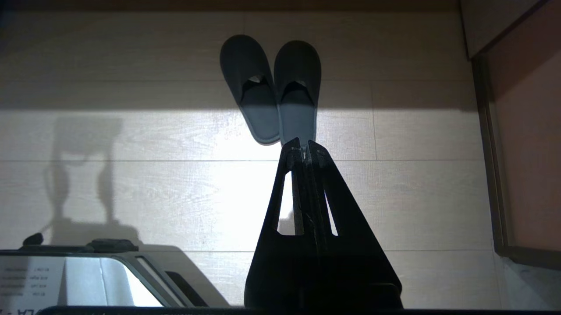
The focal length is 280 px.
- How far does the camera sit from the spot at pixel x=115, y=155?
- The camera depth at the spot at pixel x=115, y=155 is 638 mm.
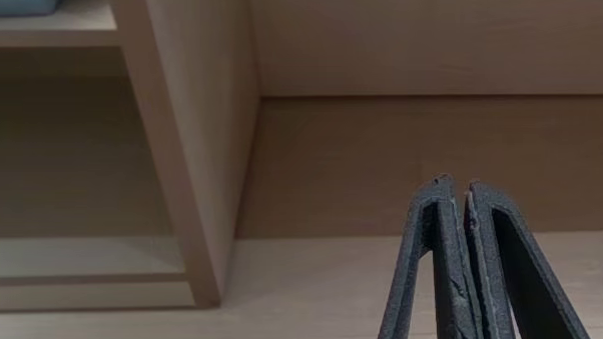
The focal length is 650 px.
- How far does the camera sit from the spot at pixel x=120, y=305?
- The camera depth at the spot at pixel x=120, y=305 is 950 mm.
